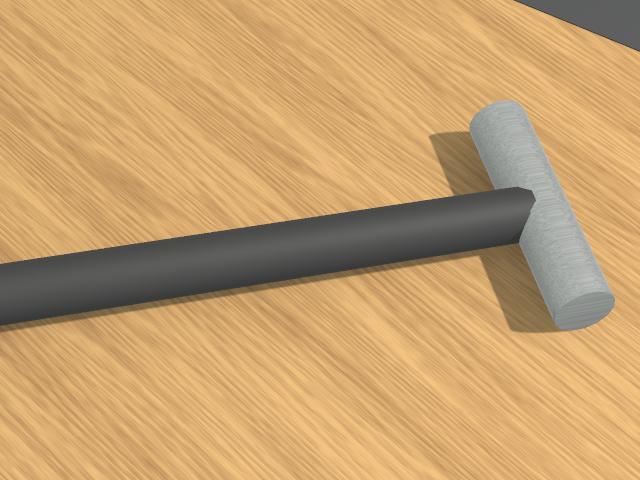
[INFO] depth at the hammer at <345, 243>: 0.634 meters.
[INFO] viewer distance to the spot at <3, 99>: 0.696 meters.
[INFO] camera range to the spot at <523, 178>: 0.664 meters.
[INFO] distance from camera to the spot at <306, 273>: 0.636 meters.
